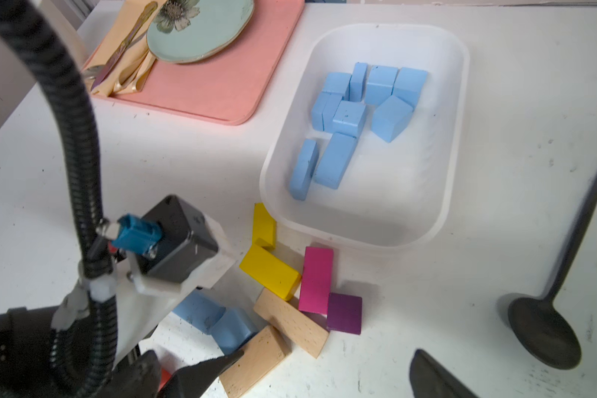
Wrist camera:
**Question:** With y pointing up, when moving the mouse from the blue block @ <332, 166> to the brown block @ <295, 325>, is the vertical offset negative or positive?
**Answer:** negative

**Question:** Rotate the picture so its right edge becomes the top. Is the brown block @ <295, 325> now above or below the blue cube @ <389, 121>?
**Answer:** below

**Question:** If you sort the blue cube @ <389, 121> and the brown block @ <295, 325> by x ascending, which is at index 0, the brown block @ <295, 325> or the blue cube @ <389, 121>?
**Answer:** the brown block

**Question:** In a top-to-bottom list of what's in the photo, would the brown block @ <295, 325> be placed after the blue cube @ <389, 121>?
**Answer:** yes

